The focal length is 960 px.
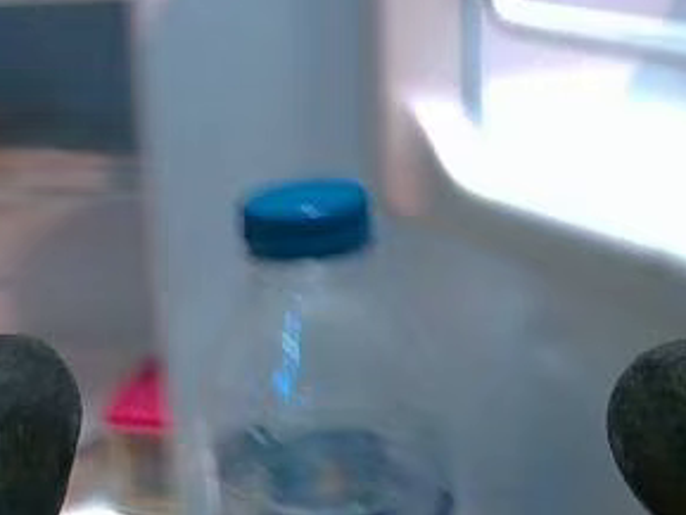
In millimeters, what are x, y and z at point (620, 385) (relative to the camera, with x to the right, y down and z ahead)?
(30, 14, 106)

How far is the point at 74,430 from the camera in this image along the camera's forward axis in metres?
0.098

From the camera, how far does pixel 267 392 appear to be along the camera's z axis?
9.04 inches

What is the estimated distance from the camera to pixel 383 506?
0.746 feet

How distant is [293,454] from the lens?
228 millimetres

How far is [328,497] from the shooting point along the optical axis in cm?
22.6

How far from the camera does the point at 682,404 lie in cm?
9.3

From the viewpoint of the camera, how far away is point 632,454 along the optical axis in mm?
103

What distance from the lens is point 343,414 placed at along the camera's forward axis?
0.740ft

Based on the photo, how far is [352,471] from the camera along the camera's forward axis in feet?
0.742
